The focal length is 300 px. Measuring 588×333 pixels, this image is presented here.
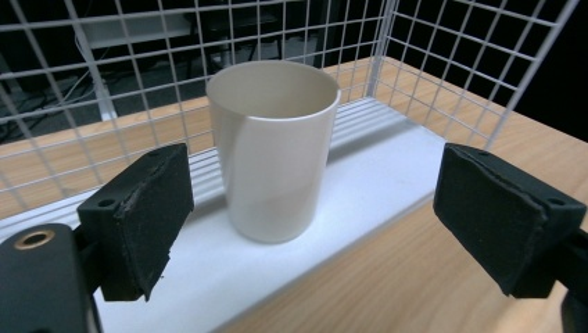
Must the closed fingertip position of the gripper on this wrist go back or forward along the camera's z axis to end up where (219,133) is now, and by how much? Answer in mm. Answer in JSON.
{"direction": "forward", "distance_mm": 52}

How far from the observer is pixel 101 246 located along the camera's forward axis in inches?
2.54

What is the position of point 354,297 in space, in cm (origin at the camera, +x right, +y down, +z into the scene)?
(4.0, 8.8, 20.2)

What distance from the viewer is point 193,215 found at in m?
0.228

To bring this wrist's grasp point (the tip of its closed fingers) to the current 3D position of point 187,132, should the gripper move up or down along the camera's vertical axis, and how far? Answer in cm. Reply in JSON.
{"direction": "up", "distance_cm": 4.0}

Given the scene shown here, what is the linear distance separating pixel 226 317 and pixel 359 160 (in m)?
0.182

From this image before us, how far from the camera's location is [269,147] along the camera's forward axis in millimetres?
154

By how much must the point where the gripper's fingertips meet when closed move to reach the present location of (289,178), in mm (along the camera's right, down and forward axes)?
(-13, 4, 58)

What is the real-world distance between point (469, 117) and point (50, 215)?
46.5 cm

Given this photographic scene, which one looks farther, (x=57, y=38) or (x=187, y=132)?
(x=57, y=38)

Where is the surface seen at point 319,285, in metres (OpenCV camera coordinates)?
(0.018, 0.082, 0.207)

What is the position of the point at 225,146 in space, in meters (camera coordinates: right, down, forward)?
(-0.038, -0.011, 0.166)

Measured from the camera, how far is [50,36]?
164.6cm

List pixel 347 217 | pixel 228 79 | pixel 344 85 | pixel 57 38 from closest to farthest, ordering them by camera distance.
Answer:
pixel 228 79 → pixel 347 217 → pixel 344 85 → pixel 57 38

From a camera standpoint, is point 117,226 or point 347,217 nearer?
point 117,226

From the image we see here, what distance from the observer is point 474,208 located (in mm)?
81

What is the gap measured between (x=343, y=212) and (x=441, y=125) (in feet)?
0.732

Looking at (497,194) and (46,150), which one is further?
(46,150)

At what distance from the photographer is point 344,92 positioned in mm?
428

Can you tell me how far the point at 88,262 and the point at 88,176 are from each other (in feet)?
0.823

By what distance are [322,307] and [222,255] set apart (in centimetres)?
7.4

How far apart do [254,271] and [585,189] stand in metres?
0.344

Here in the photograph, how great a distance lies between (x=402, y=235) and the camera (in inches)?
9.66

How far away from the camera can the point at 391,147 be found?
31.1 centimetres

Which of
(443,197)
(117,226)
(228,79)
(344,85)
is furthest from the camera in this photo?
(344,85)

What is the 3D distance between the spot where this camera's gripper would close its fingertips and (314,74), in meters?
0.096

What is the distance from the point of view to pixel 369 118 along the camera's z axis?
351 mm
